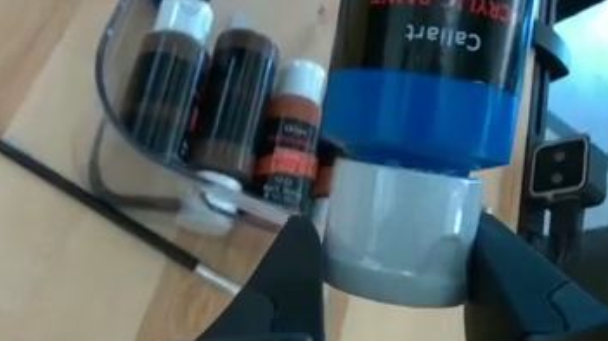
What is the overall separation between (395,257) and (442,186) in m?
0.01

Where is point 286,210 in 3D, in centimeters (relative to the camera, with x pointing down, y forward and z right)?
(1.9, 27.7, -0.8)

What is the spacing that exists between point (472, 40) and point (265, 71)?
0.21 meters

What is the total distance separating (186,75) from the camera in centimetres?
26.5

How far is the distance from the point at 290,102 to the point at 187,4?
7.0cm

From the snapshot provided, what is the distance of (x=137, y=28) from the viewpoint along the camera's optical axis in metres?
0.29

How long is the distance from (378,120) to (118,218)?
203mm

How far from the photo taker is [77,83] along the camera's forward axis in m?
0.27

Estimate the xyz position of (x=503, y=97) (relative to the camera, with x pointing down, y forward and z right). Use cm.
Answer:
(-1.2, 8.9, 3.2)

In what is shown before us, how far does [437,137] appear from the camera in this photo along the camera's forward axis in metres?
0.09

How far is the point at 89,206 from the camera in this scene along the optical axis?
0.854 ft

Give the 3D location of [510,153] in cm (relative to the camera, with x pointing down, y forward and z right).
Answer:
(-0.3, 9.3, 3.5)

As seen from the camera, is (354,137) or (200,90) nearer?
(354,137)

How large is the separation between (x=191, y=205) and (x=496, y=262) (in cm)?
19.6

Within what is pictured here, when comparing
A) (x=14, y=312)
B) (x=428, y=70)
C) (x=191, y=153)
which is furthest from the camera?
(x=191, y=153)

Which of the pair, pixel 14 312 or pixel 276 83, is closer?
pixel 14 312

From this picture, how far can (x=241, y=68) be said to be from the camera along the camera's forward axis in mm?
279

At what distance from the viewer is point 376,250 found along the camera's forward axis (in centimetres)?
9.1

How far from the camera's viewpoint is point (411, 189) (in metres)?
0.09

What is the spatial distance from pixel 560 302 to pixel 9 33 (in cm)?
26.6

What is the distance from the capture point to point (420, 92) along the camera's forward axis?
0.283 ft

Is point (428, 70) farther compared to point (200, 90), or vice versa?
point (200, 90)

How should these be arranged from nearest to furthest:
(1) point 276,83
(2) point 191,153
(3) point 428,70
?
(3) point 428,70, (2) point 191,153, (1) point 276,83
